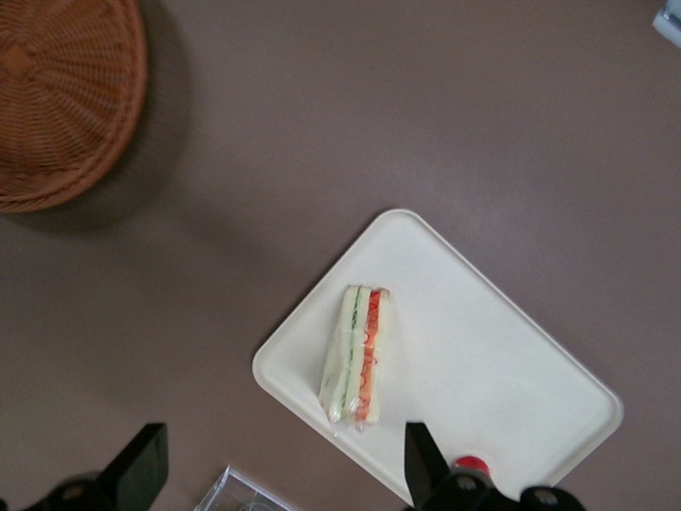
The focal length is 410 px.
**what is distance of the point at (325,431) to the camera
Options: 30.2 centimeters | 48.7 centimeters | 78.5 centimeters**
48.7 centimeters

**I'd like the distance from the camera to the point at (502,153).
Options: 43.3 centimeters | 24.6 centimeters**
43.3 centimeters

**What is the depth value of the point at (256,312)?
Options: 79.4 centimeters | 27.6 centimeters | 16.3 centimeters | 46.8 centimeters**
46.8 centimeters

**The point at (112,391) is how far from the camera?
Options: 48.8 centimeters | 23.1 centimeters | 10.9 centimeters | 5.2 centimeters**
48.8 centimeters

**please estimate depth for the point at (401,198)
Options: 89.7 centimeters | 44.4 centimeters | 22.0 centimeters**
44.4 centimeters

